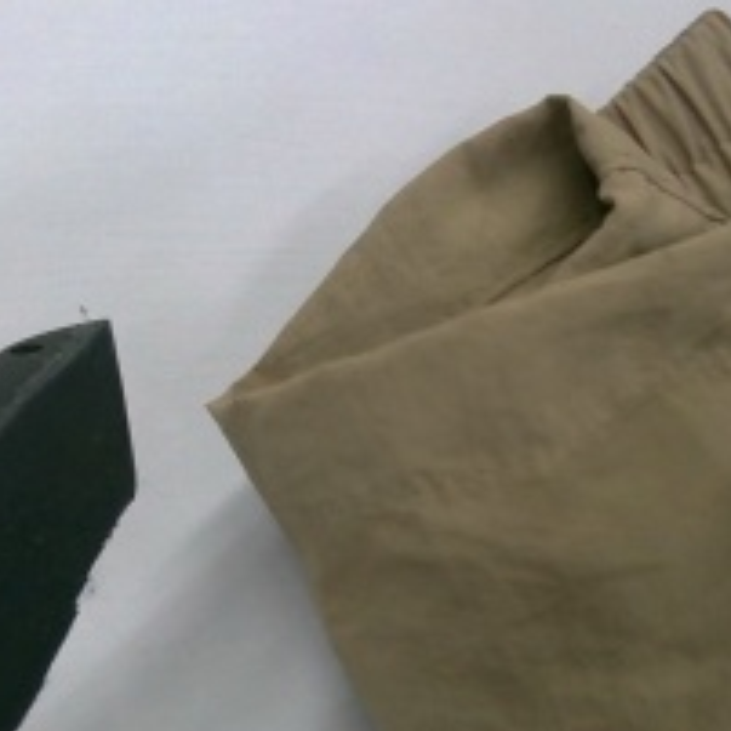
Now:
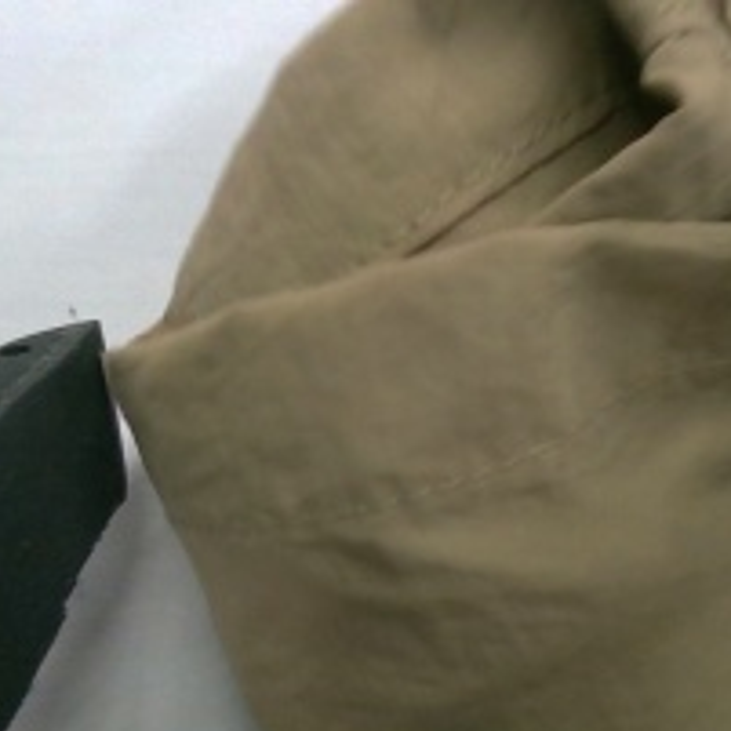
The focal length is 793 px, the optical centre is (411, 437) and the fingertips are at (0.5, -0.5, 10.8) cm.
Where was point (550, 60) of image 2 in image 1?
[558, 196]
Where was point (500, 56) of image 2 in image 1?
[524, 195]
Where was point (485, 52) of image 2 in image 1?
[514, 194]
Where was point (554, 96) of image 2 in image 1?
[561, 218]
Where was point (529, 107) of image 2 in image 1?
[543, 225]
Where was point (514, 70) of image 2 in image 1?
[533, 204]
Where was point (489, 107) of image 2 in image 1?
[516, 227]
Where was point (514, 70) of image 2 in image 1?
[533, 204]
